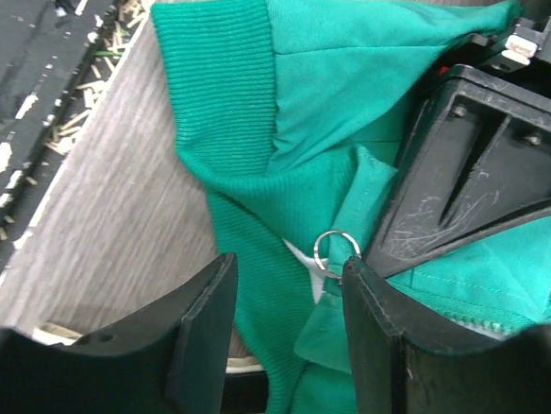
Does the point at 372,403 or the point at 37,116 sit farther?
the point at 37,116

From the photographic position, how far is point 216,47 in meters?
0.15

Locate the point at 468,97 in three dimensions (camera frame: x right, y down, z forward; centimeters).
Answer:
(6.7, -3.8, 13.8)

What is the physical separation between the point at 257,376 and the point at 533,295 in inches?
4.88

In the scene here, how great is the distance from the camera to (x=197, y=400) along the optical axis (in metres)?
0.09

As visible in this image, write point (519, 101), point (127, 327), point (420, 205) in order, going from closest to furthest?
point (127, 327) → point (519, 101) → point (420, 205)

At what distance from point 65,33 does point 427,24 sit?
0.453ft

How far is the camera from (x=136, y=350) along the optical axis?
2.42 inches

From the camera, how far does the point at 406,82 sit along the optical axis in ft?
0.54

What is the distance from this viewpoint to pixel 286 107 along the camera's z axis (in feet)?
0.53

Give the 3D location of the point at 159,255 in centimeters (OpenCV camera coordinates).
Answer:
(-4.9, 2.1, 17.6)

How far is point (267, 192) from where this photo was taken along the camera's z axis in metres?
0.16

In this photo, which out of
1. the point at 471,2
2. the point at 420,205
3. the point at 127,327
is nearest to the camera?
the point at 127,327

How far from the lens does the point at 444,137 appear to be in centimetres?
15.0

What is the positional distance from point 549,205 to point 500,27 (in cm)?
7.7

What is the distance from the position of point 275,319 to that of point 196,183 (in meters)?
0.07

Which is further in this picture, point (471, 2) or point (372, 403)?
point (471, 2)

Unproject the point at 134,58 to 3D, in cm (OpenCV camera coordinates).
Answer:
(-5.6, -6.0, 16.8)

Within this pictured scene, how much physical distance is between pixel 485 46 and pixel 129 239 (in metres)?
0.15

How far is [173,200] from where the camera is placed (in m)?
0.18

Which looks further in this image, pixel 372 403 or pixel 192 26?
pixel 192 26

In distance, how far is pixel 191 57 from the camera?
15.2 cm

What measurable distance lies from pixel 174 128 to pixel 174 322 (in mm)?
108
